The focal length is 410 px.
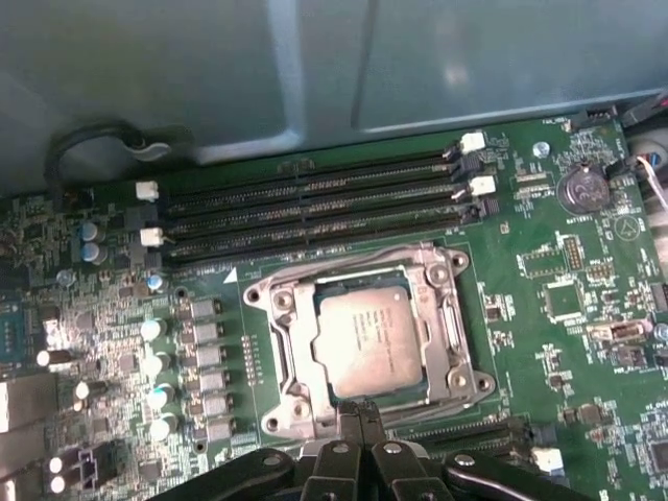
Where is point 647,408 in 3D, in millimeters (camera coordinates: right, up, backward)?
(140, -69, -183)

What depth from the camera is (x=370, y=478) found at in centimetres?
10.8

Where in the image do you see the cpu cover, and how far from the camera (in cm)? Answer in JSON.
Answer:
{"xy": [350, 280], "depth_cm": 18.4}

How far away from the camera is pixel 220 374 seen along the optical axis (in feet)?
0.57

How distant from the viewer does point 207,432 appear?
175mm

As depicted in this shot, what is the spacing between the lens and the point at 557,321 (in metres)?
0.19

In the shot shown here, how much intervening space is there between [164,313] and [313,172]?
0.302ft

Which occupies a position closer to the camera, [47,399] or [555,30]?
[555,30]

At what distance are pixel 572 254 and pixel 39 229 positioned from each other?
0.25 m

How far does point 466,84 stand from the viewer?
0.16 m

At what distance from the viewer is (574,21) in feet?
0.44

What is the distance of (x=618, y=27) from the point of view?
0.14 metres

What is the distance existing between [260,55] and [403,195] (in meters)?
0.09

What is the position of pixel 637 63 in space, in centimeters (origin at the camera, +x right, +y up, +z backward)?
(12.5, 8.0, -16.9)

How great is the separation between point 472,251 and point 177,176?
0.463 ft

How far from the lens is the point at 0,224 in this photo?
7.31 inches

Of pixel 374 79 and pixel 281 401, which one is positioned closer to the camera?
pixel 374 79
